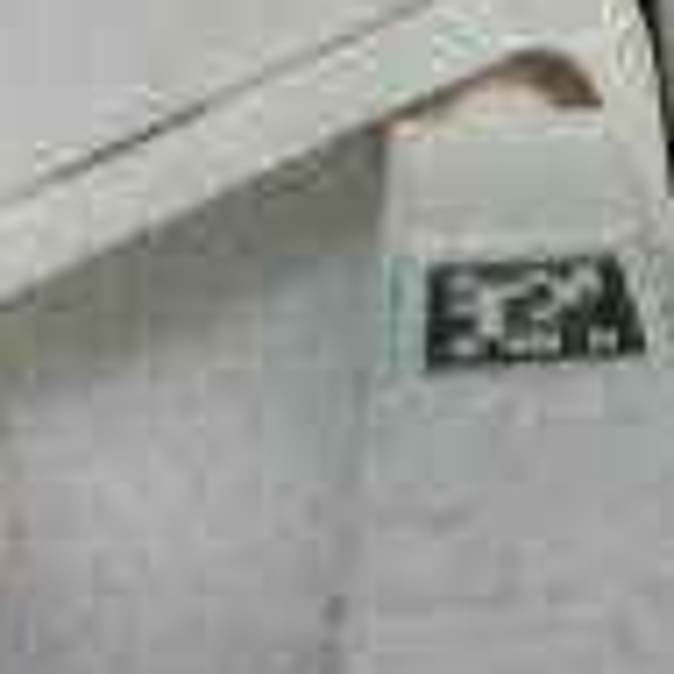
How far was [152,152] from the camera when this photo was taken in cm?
16.2

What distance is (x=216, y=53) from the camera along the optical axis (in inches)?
6.22

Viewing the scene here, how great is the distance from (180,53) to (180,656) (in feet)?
0.223

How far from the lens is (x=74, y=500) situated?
0.198 meters

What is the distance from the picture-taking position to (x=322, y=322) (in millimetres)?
189

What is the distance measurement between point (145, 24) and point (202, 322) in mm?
40

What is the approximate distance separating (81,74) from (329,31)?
3.4 centimetres

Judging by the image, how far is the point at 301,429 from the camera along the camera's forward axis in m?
0.192

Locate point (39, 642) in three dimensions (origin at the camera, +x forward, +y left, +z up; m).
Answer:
(0.203, 0.050, -0.029)

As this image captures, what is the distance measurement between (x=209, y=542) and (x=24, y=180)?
51 mm

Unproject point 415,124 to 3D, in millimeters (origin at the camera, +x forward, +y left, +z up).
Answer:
(159, -11, 17)

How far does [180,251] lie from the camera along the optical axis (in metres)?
0.189

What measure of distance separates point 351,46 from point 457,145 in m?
0.017

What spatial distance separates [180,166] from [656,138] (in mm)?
68

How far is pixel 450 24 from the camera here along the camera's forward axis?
15.5 cm

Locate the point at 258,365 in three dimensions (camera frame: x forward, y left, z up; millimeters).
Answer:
(191, 13, -3)

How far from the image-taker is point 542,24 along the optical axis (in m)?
0.154

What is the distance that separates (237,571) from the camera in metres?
0.197
